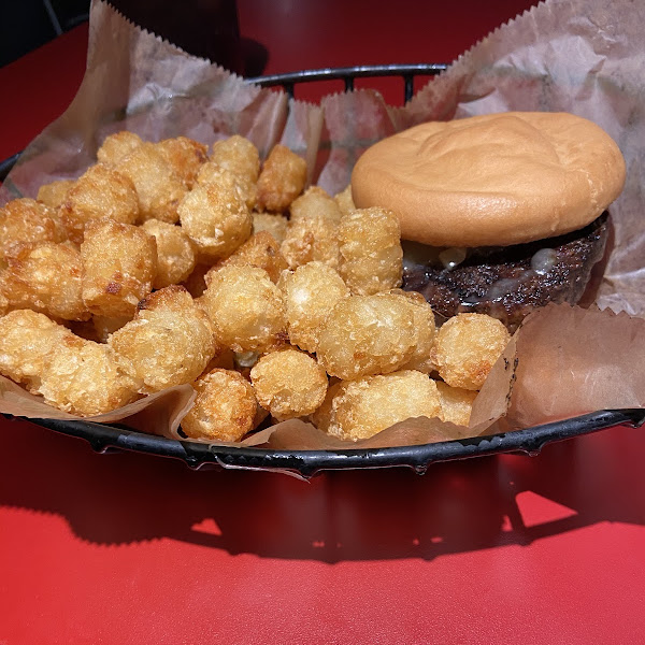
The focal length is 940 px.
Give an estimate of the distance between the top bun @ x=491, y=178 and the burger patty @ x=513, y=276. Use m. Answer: 0.038 metres
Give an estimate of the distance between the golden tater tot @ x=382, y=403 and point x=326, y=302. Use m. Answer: 0.041 metres
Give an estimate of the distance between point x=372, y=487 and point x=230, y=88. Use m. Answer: 0.204 metres
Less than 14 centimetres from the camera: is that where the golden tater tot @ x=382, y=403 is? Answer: No
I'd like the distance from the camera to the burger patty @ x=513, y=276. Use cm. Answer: 35.1 centimetres
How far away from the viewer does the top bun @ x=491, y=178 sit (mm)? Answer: 352 millimetres
